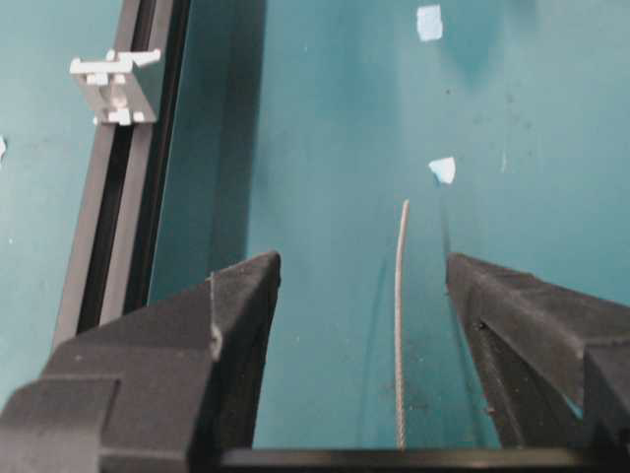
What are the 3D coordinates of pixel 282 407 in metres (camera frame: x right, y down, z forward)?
(-0.010, 0.054, 0.212)

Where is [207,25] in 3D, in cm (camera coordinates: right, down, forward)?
(-4.6, -9.7, 28.2)

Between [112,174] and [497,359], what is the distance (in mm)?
139

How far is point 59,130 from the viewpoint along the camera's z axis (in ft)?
0.860

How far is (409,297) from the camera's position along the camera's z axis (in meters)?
0.226

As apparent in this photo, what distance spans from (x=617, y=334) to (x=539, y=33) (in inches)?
8.51

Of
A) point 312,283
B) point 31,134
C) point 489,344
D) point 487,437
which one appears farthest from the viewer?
point 31,134

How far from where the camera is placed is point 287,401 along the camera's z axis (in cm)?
21.3

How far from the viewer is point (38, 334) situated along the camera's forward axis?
0.227m

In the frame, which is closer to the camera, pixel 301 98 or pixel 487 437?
pixel 487 437

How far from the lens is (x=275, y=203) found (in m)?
0.244

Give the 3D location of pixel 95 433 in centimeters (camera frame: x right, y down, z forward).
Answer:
(-2.3, 2.0, 6.9)

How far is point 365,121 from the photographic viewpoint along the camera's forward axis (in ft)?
0.843

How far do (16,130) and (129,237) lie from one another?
10.3cm

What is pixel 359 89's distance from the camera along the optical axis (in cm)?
26.4

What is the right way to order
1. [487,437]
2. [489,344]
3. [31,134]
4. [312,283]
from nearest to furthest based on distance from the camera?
[489,344] → [487,437] → [312,283] → [31,134]

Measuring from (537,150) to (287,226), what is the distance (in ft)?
0.332

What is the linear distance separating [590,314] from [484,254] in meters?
0.135

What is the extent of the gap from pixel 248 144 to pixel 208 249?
4.8cm

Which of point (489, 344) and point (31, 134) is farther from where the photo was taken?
point (31, 134)

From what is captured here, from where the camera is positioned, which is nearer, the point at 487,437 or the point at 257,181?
the point at 487,437

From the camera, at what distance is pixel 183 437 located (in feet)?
0.224

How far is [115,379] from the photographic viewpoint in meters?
0.078
